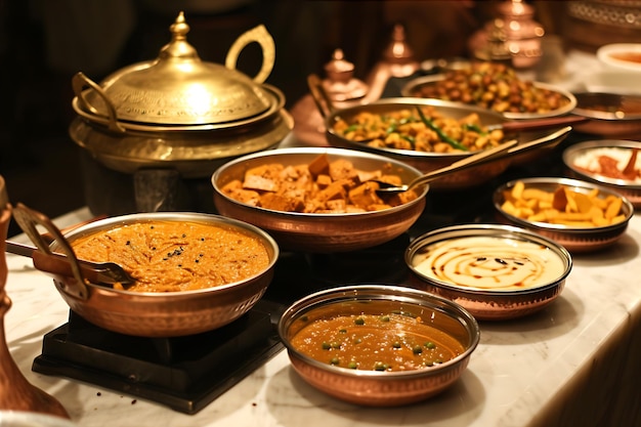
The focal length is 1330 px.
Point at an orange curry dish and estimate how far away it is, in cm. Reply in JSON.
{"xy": [176, 254], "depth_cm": 152.5}
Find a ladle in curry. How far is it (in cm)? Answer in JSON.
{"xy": [474, 161], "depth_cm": 181.1}
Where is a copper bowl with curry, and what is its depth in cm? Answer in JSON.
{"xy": [172, 271], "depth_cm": 148.2}
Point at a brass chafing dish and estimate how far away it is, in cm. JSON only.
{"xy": [180, 109], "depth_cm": 179.7}
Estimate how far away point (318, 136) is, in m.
2.170
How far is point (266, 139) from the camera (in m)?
1.876
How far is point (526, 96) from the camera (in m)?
2.212
